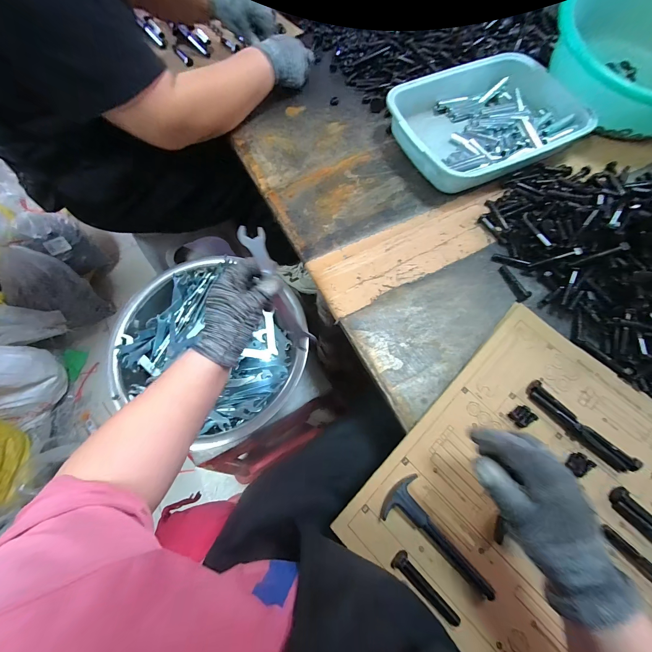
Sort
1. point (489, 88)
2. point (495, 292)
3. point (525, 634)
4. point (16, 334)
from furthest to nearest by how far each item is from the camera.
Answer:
1. point (16, 334)
2. point (489, 88)
3. point (495, 292)
4. point (525, 634)

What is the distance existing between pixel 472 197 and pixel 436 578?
545 millimetres

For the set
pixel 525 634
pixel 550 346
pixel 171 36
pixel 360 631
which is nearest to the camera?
pixel 360 631

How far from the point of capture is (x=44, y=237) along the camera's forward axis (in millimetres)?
1156

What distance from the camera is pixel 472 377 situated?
38.1cm

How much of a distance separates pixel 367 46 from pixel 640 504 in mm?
935

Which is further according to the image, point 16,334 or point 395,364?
point 16,334

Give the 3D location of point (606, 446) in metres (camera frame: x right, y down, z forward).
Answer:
(0.331, 0.142, 0.348)

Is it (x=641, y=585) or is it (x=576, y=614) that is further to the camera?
(x=641, y=585)

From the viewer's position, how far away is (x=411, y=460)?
1.120 ft

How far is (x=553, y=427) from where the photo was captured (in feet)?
1.184

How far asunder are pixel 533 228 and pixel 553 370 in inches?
8.26

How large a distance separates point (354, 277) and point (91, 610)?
0.406 metres

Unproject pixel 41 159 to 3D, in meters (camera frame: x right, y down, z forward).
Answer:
(-0.549, -0.322, 0.569)

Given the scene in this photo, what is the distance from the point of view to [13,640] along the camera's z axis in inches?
4.80

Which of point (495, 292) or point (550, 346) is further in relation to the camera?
point (495, 292)

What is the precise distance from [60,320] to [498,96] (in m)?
1.507

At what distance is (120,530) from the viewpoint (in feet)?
0.647

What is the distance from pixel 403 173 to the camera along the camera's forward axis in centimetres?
53.2

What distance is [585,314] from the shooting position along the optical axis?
16.41 inches

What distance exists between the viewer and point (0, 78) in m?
0.443

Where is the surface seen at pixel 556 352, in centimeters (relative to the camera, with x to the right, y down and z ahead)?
(30.9, 3.6, 39.5)

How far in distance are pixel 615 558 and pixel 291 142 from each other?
761 millimetres
